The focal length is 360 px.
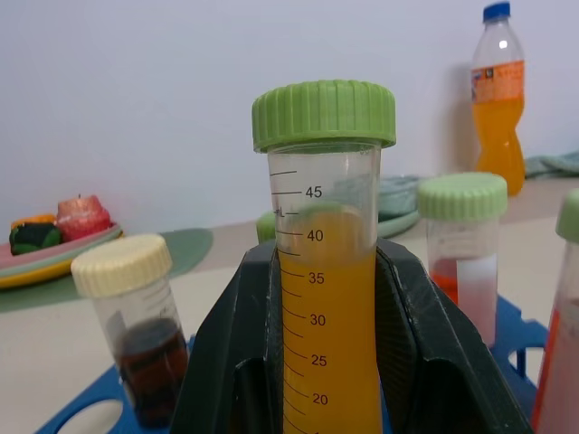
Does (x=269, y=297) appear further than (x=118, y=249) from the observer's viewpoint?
No

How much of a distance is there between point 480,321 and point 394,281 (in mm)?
100

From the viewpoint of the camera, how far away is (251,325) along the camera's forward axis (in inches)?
2.50

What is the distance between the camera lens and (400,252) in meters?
0.08

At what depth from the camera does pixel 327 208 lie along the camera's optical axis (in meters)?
0.08

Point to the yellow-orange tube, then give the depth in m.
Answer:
[327,272], 0.080 m

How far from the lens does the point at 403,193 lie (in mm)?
418

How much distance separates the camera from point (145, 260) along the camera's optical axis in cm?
13.4

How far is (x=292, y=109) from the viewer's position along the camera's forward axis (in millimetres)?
73

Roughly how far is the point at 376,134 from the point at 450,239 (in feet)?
0.28

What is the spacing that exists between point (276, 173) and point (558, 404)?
0.11 meters

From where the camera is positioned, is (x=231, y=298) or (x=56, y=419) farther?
(x=56, y=419)

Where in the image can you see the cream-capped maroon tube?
(146, 335)

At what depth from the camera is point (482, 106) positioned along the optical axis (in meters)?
0.48

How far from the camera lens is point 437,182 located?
0.15 metres

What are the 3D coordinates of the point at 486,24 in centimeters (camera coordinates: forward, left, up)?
(46.9, -25.9, 25.5)

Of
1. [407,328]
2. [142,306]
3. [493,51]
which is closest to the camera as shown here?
[407,328]

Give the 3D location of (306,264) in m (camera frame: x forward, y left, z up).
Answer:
(0.082, -0.004, -0.010)
